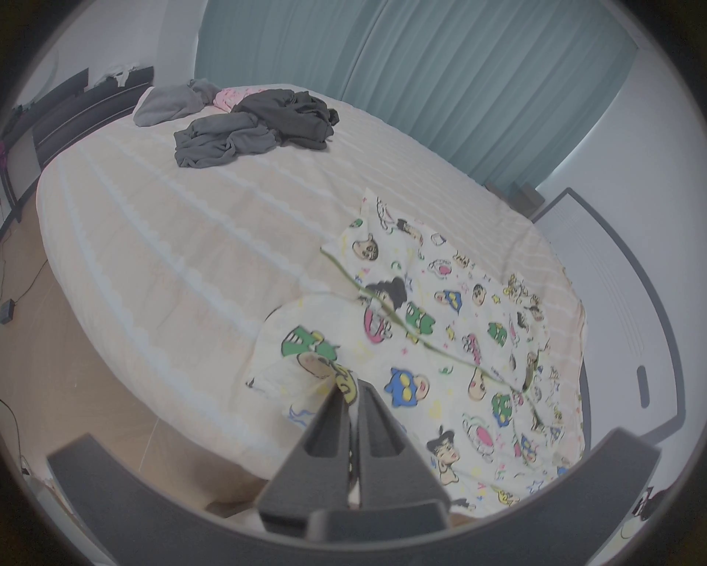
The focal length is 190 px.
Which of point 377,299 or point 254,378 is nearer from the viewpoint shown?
point 254,378

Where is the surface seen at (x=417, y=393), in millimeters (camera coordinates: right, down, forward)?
(69, 117, 180)

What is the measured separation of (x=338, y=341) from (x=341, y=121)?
2.713 feet

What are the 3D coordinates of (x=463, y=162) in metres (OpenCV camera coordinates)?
(0.868, -0.949, 1.216)

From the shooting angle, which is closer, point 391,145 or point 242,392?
point 242,392

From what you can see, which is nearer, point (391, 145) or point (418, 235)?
point (418, 235)

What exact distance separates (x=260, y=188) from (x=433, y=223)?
0.355m

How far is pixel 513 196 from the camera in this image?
1.179 meters

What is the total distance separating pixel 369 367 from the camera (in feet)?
0.584

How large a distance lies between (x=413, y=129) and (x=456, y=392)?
63.87 inches

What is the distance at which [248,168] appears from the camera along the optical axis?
0.275 metres

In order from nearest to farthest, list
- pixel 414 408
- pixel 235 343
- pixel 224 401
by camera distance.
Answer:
pixel 224 401
pixel 235 343
pixel 414 408

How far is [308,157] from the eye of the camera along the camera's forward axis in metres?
0.357

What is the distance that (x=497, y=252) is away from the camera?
1.597 ft

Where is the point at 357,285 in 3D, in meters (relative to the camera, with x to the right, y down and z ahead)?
(0.006, 0.003, 0.222)

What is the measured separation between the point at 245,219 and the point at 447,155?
1609 millimetres

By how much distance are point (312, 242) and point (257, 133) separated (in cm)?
26.3

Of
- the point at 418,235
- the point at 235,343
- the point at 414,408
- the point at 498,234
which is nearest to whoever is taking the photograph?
the point at 235,343

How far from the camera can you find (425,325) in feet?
0.758

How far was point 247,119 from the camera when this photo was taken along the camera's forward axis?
0.260 m

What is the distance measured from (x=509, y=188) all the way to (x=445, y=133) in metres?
0.724

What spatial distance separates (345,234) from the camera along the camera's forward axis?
26.6 cm

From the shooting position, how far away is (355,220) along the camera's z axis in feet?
0.968
